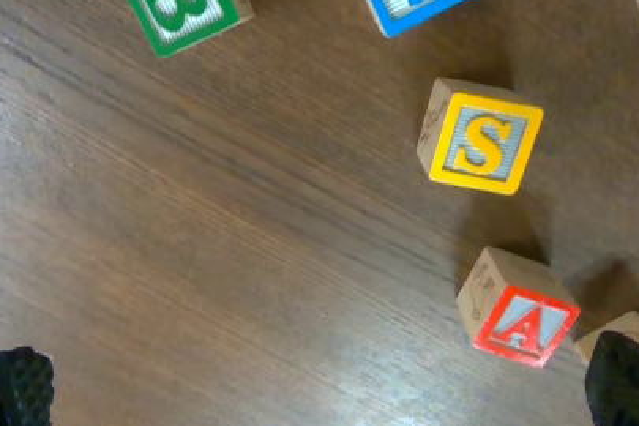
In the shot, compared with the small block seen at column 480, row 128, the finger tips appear lower.
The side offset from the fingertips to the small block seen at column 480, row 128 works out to 5.7 centimetres right.
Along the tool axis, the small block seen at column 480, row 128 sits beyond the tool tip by 8.5 centimetres.
